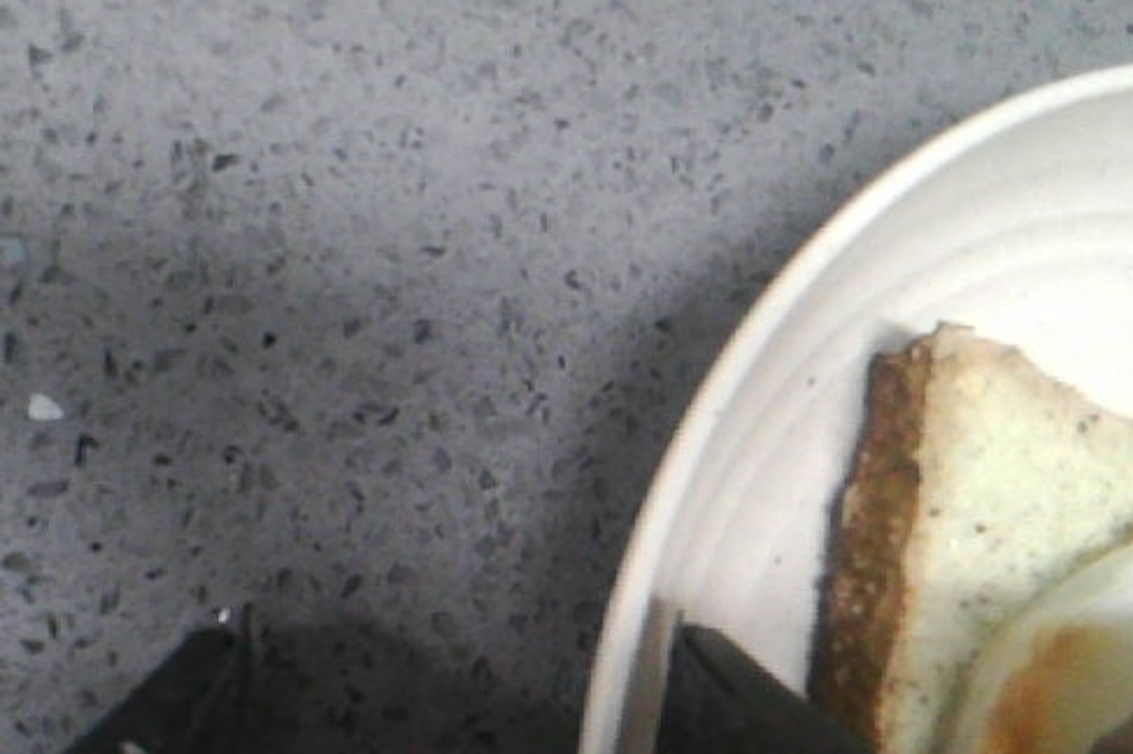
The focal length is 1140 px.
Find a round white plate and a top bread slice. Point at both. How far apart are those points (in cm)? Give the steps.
Round white plate: pixel (1034, 226), depth ≈ 15.3 cm
Top bread slice: pixel (996, 480), depth ≈ 13.5 cm
Difference in the image plane ≈ 3.6 cm
Depth difference = 15.3 − 13.5 = 1.8 cm
Distance = √(difference in the image plane² + depth difference²) = √(3.6² + 1.8²) = 4.0 cm
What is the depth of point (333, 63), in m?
0.138
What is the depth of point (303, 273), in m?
0.134
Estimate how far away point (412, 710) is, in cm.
13.1
